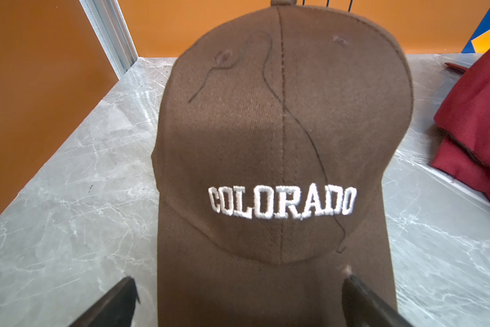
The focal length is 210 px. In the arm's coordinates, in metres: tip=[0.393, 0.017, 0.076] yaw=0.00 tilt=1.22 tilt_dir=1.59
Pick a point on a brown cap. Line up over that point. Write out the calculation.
Brown cap: pixel (286, 108)
Where the gripper would land: (242, 301)
Gap right in the image ≈ 0.022 m
Gap up in the image ≈ 0.047 m
Image right, in the arm's axes = (cos(yaw), sin(yaw)) = (cos(0.00), sin(0.00)) = (1.000, 0.000)
Image up, in the arm's axes = (-sin(yaw), cos(yaw)) = (0.000, 1.000)
Move = gap right · image right + gap up · image up = 0.022 · (1.000, 0.000) + 0.047 · (0.000, 1.000) = (0.022, 0.047) m
Target = tip + move = (0.393, 0.017) + (0.022, 0.047) = (0.415, 0.064) m
Distance to move = √(0.022² + 0.047²) = 0.052 m
Lined up before moving (within 0.02 m)? 0.052 ≥ 0.02, so no
